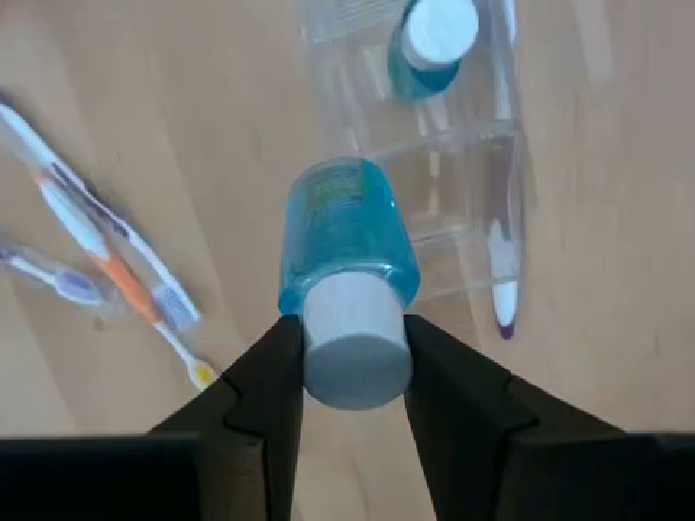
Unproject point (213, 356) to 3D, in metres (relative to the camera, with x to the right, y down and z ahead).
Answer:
(-0.086, 0.061, 0.293)

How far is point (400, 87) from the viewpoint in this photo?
0.807 feet

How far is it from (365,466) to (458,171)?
0.19 meters

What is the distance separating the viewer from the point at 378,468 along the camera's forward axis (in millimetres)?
305

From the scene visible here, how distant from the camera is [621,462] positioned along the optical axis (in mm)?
43

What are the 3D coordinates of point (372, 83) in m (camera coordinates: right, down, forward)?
(0.013, -0.093, 0.247)

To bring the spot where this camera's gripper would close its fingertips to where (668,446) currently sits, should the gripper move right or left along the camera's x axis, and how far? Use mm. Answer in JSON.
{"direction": "right", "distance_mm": 23}

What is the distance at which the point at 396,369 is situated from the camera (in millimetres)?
93

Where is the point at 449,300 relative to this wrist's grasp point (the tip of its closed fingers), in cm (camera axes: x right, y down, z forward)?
(5.5, 0.5, 16.3)

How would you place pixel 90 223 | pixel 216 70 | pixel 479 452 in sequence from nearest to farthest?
pixel 479 452
pixel 216 70
pixel 90 223

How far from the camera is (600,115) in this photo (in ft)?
0.80

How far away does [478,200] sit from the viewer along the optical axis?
0.26 m

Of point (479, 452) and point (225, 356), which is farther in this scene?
point (225, 356)

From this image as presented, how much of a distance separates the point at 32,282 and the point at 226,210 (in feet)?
0.47

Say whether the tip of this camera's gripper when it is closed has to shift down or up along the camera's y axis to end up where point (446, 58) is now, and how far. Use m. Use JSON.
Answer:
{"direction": "up", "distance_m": 0.084}

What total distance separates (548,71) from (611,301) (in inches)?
5.01

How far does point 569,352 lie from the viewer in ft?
0.90

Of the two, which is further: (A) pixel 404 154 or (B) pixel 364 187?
(A) pixel 404 154

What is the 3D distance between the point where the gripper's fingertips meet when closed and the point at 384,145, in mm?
166

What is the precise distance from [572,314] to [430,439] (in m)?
0.21

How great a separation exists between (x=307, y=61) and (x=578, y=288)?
191 mm

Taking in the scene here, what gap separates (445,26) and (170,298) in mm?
216

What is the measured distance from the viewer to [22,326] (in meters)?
0.30

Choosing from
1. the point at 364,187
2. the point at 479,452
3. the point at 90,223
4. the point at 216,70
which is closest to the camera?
the point at 479,452

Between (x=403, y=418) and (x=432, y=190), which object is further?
(x=403, y=418)

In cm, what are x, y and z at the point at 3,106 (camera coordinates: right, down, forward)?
(-20.3, -9.1, 25.9)

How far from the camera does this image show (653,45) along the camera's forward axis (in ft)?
0.77
